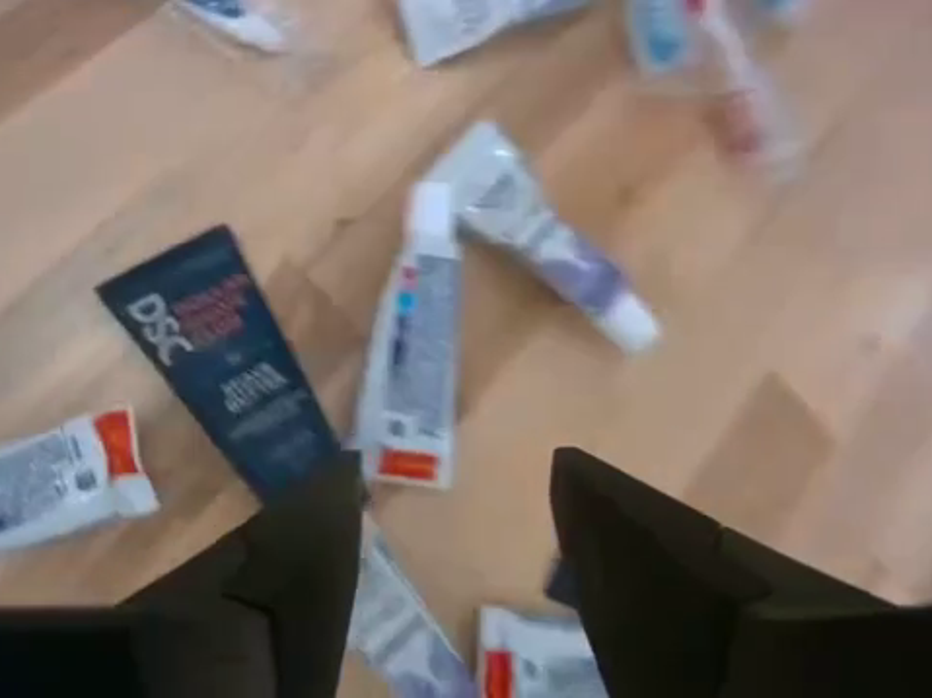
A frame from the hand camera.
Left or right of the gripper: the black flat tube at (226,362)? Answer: The black flat tube at (226,362) is positioned to the gripper's left.
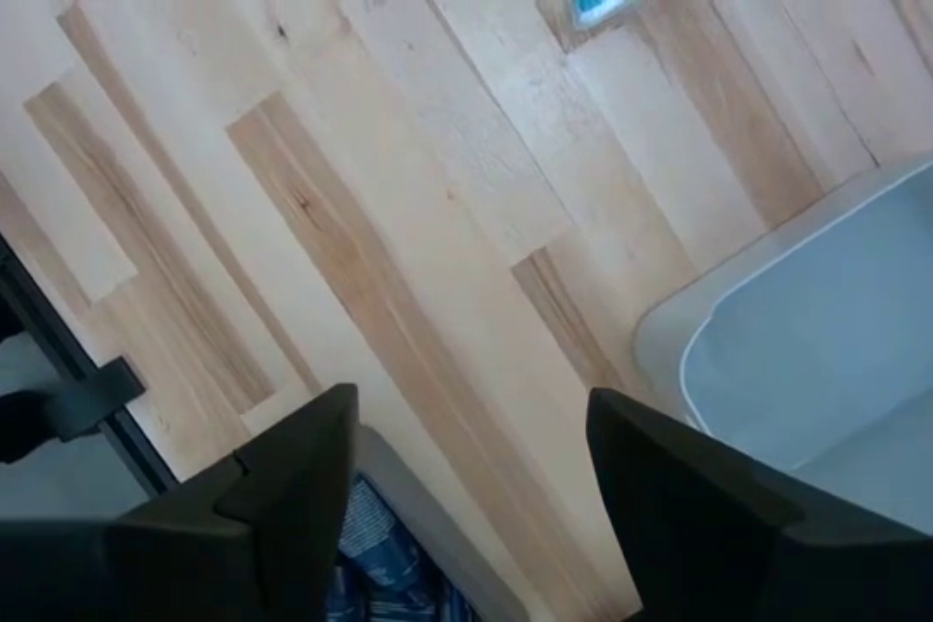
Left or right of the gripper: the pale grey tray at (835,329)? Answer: The pale grey tray at (835,329) is positioned to the gripper's right.
